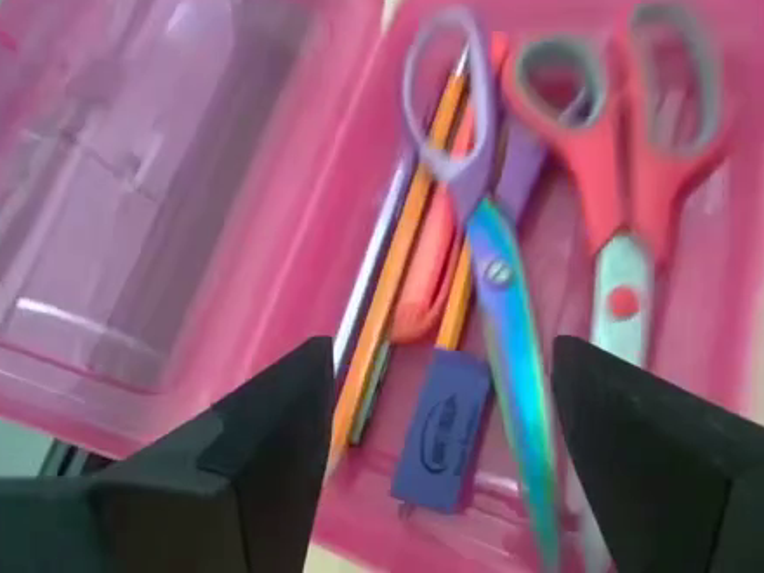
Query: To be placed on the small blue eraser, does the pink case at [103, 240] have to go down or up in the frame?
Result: down
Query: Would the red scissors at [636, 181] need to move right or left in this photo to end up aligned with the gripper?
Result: left
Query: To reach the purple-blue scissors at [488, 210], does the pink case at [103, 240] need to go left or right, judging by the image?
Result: right
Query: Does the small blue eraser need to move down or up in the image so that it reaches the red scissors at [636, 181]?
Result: up
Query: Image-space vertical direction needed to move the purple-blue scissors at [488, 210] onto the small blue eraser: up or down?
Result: down
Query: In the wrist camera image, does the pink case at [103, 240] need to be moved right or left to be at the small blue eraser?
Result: right
